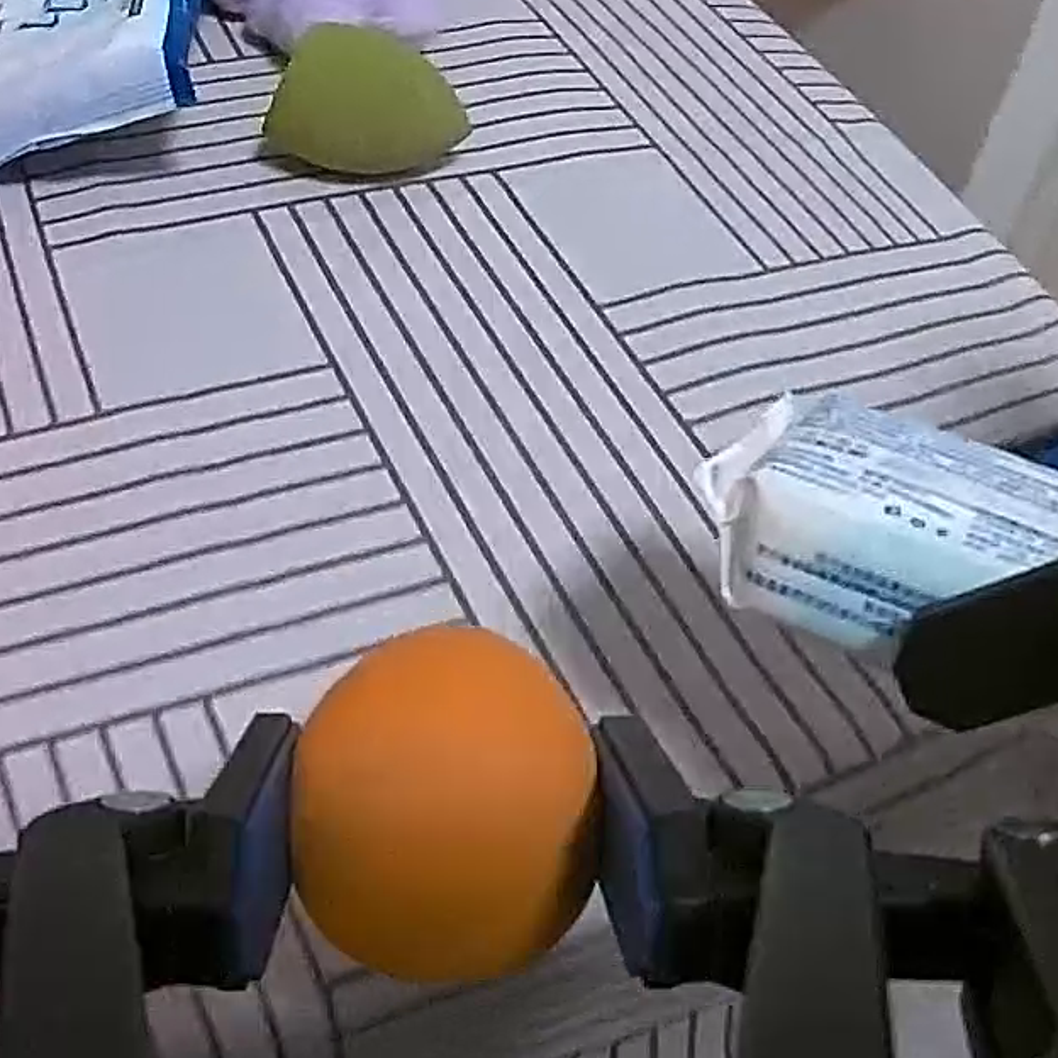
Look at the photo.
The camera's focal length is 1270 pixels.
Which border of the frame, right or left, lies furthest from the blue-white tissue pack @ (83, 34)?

right

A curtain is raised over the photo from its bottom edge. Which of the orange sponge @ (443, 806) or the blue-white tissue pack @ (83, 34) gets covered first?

the orange sponge

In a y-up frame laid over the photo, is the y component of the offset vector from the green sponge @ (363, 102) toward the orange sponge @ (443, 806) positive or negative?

negative

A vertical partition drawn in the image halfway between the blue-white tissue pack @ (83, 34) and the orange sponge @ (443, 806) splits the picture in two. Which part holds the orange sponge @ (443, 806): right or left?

right

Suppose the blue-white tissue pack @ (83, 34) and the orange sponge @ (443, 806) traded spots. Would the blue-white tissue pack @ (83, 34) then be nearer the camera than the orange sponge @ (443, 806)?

yes

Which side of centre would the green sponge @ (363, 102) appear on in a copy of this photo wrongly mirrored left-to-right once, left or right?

right

